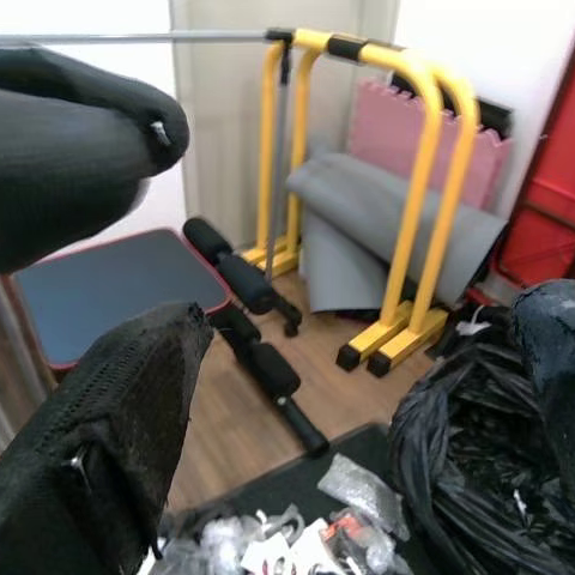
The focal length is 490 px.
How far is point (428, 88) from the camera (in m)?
1.01
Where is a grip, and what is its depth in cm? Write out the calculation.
Position in the image: (316, 443)
Edges: (277, 399), (322, 452)
Apparent size = √((322 - 277)² + (452 - 399)²) = 70 px
Physical size ≈ 16.1 cm
Depth = focal length · physical size / apparent size = 490 · 16.1 / 70 = 112.7 cm
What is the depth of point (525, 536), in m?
0.77
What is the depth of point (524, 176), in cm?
122.2
